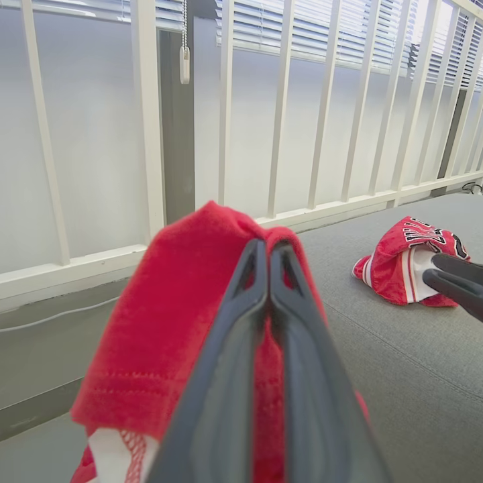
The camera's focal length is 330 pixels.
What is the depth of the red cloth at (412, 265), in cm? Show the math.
Real size ≈ 13.8 cm
Endpoints: (398, 304), (428, 224)
Apparent size = √((428 - 398)² + (304 - 224)²) = 85 px
Depth = focal length · real size / apparent size = 330 · 13.8 / 85 = 53.6 cm
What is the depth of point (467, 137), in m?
2.04
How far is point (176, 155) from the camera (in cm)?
96.8
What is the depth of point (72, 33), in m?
0.76
